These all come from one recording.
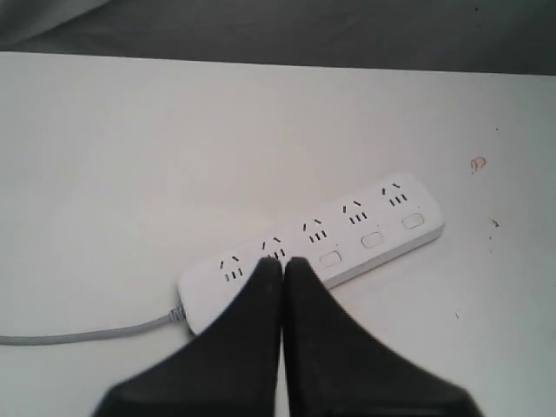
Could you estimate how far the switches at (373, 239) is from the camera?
15.4in
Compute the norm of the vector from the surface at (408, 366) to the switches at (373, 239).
13.2in
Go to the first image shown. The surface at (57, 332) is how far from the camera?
16.4in
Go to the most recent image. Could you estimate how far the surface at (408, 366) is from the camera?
2.6in
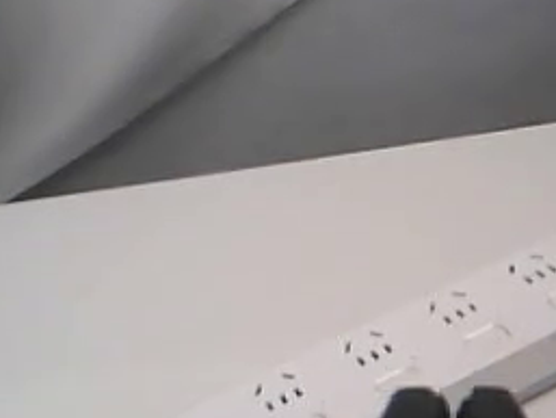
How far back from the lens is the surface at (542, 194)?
23.4in
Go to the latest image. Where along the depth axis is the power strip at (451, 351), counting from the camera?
17.1in
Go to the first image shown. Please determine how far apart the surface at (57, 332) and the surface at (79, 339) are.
1.1in
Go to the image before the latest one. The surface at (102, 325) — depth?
16.4in
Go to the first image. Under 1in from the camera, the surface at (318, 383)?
no
